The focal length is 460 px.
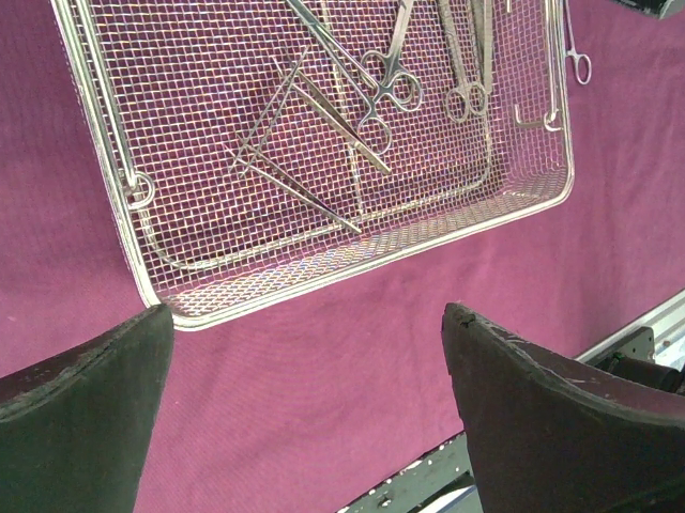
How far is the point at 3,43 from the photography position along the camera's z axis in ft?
0.732

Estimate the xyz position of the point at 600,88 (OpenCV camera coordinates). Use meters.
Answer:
(0.283, -0.185, 0.522)

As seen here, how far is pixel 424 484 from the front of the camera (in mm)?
418

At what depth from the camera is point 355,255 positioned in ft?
0.996

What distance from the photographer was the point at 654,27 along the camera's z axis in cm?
57.5

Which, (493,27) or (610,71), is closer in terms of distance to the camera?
(493,27)

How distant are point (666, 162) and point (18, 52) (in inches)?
27.55

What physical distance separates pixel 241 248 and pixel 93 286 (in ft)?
0.303

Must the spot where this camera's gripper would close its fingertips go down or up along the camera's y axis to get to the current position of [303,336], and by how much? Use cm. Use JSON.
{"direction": "down", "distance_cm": 4.0}

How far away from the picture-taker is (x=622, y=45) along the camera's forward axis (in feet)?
1.769

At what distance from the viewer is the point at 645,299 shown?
612 millimetres

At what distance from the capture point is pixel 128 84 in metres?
0.256

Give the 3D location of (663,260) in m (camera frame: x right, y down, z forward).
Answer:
(0.421, 0.005, 0.630)

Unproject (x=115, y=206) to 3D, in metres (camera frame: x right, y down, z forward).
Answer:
(-0.102, -0.022, 0.199)

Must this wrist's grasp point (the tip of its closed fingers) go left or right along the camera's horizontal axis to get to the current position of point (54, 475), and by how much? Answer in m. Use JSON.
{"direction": "left", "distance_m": 0.039}

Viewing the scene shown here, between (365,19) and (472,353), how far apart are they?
29.8cm

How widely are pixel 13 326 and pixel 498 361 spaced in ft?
0.811

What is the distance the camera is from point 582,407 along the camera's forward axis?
75 millimetres

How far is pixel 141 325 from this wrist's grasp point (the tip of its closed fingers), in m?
0.051

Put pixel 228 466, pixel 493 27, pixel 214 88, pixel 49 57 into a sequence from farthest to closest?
pixel 493 27 → pixel 228 466 → pixel 214 88 → pixel 49 57

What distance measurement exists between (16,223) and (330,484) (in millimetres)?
285

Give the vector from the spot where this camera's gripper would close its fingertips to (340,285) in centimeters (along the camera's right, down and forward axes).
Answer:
(1.0, 0.4, 20.1)

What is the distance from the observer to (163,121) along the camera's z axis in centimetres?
27.2

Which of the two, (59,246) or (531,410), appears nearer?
(531,410)

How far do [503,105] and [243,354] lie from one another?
1.030ft

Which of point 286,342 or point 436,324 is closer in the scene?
point 286,342

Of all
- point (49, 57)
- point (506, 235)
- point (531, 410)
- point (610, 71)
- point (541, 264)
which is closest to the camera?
point (531, 410)
